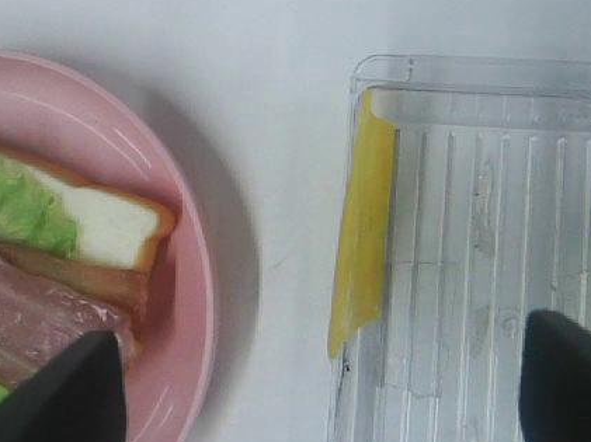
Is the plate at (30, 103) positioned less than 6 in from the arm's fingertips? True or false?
False.
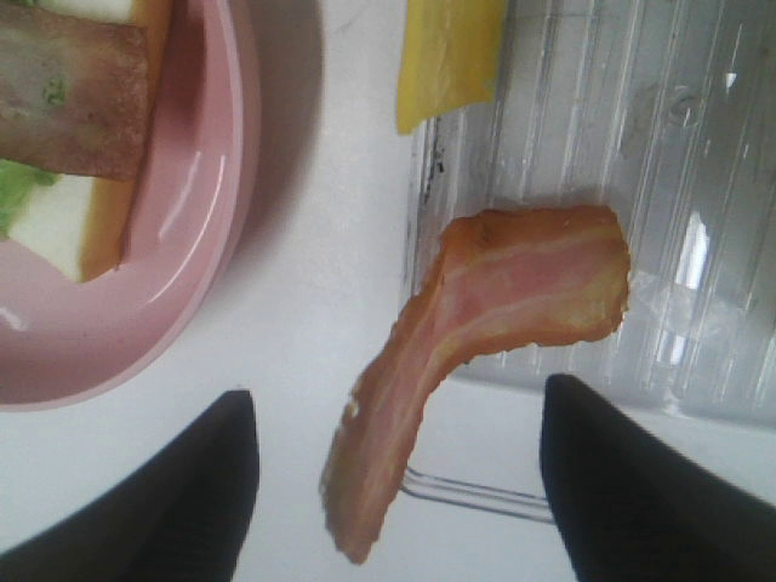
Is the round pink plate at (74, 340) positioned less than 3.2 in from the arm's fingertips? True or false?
False.
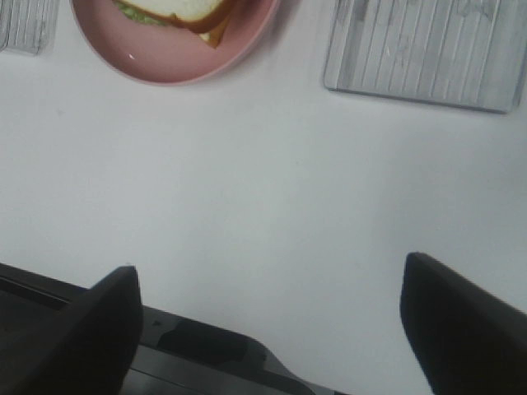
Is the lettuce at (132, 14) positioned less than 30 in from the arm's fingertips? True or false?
True.
